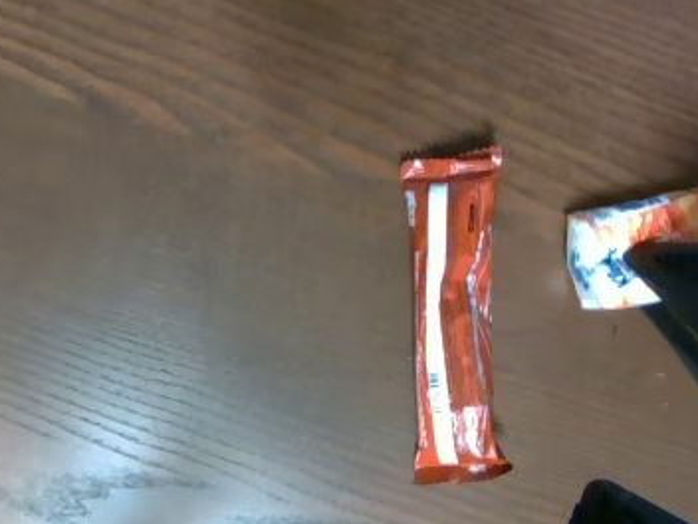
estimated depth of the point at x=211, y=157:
13.6 in
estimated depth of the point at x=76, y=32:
13.0 in
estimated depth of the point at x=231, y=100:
13.6 in
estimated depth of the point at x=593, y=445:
15.3 in
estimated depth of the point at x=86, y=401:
13.3 in
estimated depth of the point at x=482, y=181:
14.1 in
